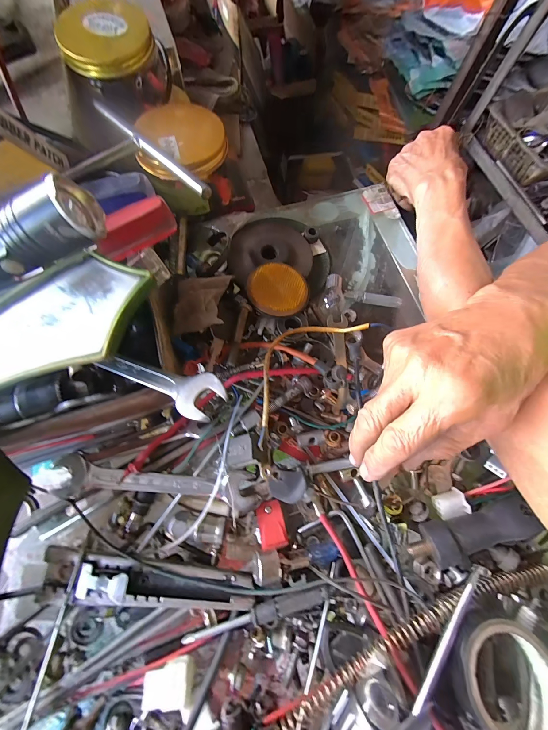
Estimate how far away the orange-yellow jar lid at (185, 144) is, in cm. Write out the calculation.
Edge pixels: (137, 152), (228, 151)
Actual size ≈ 8.4 cm
Size in the image = √((228 - 137)² + (152 - 151)²) = 91 px
Focal length ≈ 270 px
Distance from the camera = focal length × actual size / size in the image = 270 × 8.4 / 91 = 24.9 cm
